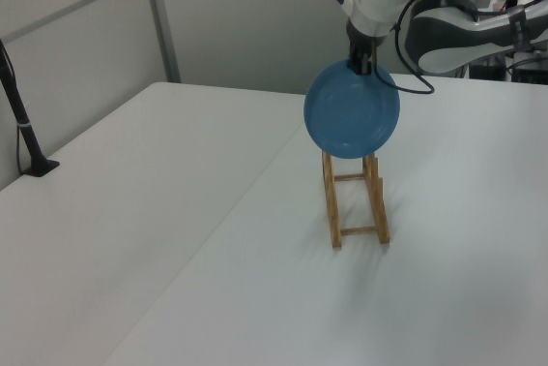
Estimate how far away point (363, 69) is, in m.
1.069
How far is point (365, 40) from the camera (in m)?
1.008
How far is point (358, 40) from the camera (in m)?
1.019
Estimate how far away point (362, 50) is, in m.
1.046
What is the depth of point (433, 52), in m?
0.854
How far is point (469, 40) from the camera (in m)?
0.836
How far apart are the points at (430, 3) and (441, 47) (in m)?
0.069
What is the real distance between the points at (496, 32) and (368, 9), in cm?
20.7
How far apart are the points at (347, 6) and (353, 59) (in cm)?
16.3
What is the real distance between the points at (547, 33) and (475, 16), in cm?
10.9
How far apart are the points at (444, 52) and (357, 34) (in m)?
0.207
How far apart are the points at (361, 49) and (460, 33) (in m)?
0.247
